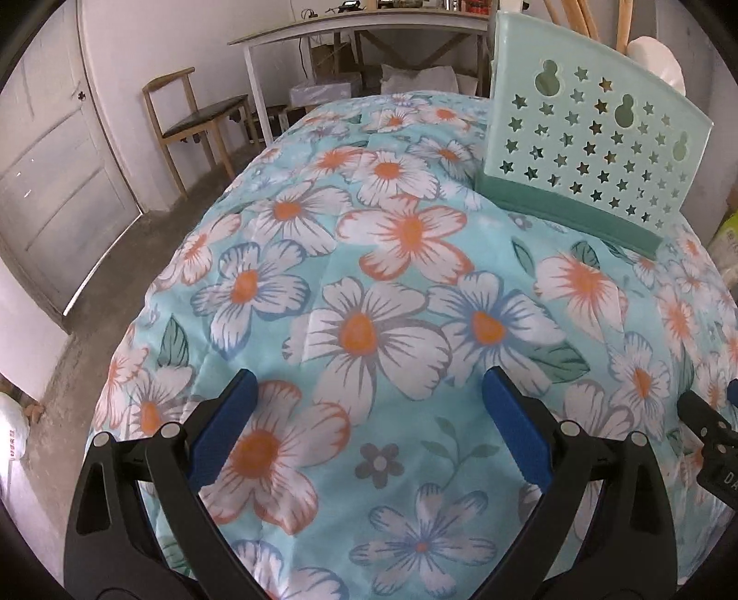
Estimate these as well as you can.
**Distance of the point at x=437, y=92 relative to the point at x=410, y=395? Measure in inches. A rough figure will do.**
16 in.

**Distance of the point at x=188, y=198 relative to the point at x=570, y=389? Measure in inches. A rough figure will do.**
65 in.

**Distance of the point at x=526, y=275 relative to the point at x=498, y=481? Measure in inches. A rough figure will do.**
4 in.

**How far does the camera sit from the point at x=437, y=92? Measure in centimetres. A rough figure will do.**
33 cm.

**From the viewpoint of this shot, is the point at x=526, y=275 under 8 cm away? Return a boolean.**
False

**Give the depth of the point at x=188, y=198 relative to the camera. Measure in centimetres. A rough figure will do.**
123 cm.

